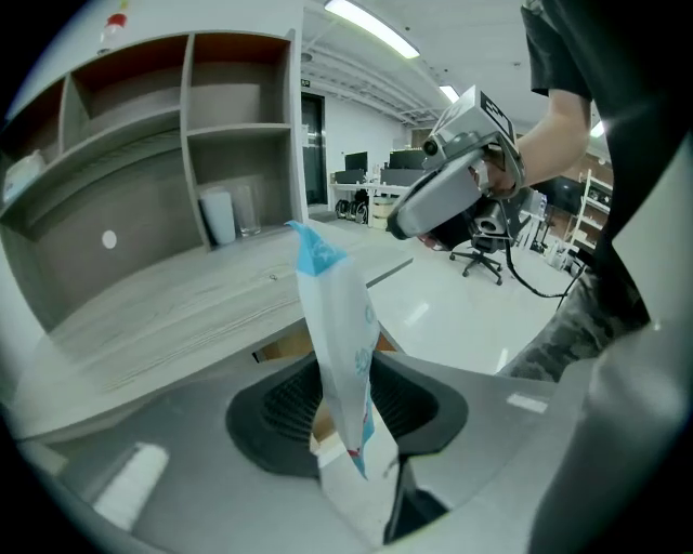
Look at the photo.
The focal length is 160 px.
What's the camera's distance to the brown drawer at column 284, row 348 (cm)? 26.1 cm
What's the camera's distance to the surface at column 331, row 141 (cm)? 284.6 cm
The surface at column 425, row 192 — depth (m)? 0.107 m
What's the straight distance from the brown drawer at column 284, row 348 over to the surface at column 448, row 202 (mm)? 307 mm
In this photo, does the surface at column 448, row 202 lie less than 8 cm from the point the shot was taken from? No
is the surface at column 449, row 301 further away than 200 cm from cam No
